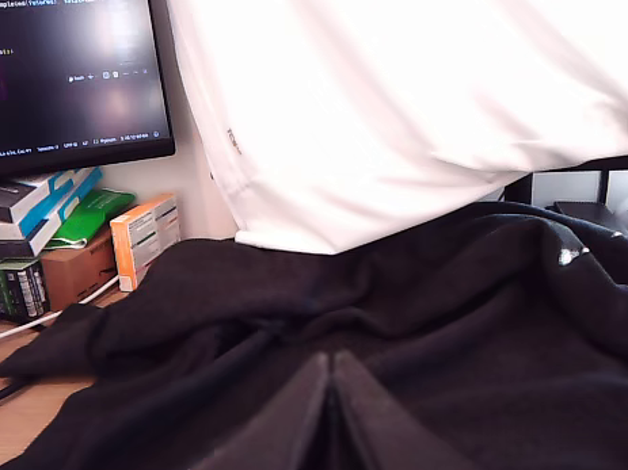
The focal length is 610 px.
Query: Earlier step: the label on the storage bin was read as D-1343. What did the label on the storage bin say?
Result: It said D-1343.
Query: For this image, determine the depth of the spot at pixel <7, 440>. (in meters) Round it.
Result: 0.40 meters
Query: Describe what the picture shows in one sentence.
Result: A gripper points towards a dark cloth spread over a wooden desk, with white fabric above it and a screen, stacked boxes and a cable on the left.
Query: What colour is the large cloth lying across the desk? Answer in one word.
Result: Black
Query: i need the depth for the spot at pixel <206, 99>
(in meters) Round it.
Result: 0.54 meters
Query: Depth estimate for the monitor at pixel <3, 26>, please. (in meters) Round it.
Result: 0.52 meters
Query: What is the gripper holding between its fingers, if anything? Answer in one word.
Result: Nothing
